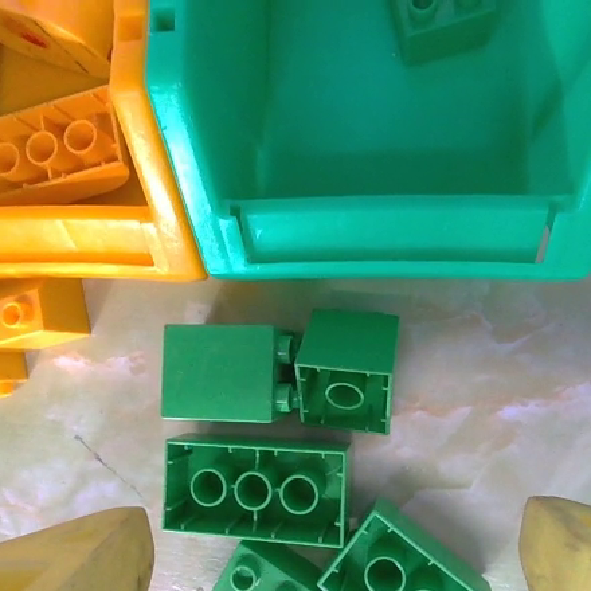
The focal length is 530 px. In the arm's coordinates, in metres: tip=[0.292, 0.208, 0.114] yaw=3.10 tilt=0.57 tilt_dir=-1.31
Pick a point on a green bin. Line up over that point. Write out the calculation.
Green bin: pixel (390, 229)
Spot straight below the gripper: (385, 450)
Gap right in the image ~ 0.007 m
Gap up in the image ~ 0.070 m
Image right, in the arm's axes = (cos(yaw), sin(yaw)) = (cos(3.10), sin(3.10)) = (-0.999, 0.042)
Image up, in the arm's axes = (-sin(yaw), cos(yaw)) = (-0.042, -0.999)
Move = gap right * image right + gap up * image up = 0.007 * (-0.999, 0.042) + 0.070 * (-0.042, -0.999) = (-0.010, -0.070) m
Goal = tip + move = (0.292, 0.208) + (-0.010, -0.070) = (0.282, 0.138) m
Distance to move = sqrt((-0.010)**2 + (-0.070)**2) = 0.071 m
Lined up before moving (within 0.02 m)? 0.071 >= 0.02, so no
